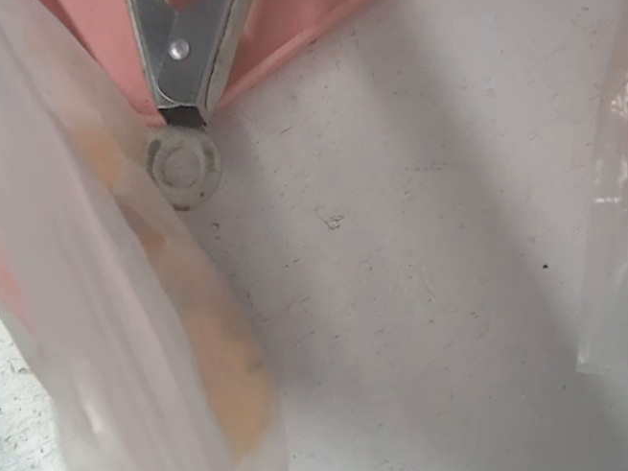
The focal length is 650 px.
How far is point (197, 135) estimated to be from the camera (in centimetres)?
19.6

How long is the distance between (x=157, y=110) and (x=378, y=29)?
7.7 centimetres

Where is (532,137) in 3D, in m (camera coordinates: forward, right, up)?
(0.214, 0.067, 0.029)

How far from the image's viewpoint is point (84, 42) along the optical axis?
0.203 m

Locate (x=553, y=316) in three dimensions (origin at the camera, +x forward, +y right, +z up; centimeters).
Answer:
(20.7, 7.0, -2.2)

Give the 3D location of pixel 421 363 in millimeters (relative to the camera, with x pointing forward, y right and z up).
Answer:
(202, 31, -36)

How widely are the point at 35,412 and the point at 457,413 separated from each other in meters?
0.128

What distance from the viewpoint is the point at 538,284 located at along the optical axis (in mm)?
208

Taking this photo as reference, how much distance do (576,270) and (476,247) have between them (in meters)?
0.030

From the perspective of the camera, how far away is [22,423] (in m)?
0.191

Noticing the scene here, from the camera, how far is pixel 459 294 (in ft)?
0.674

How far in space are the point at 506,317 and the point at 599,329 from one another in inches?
1.04

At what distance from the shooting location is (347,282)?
0.203m

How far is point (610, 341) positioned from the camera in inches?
8.11

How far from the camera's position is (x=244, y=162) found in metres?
0.205

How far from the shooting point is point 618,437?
204 millimetres
